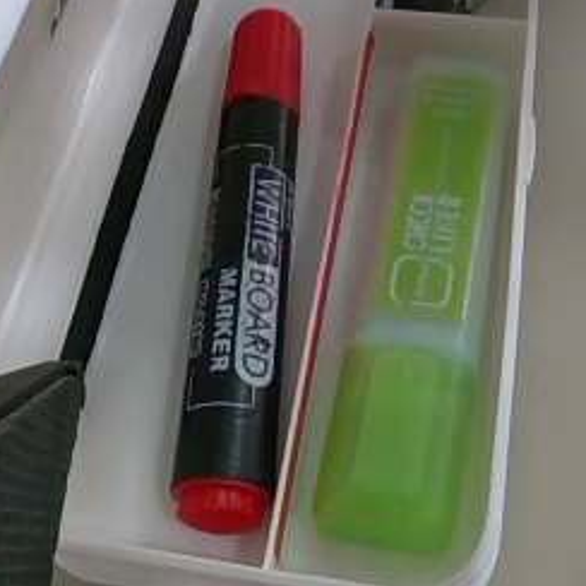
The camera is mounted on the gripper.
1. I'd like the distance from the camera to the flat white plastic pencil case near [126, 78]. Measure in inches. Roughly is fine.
9 inches
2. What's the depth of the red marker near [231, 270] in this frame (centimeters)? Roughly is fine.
18 centimeters
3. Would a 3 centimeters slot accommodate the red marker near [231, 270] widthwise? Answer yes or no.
yes
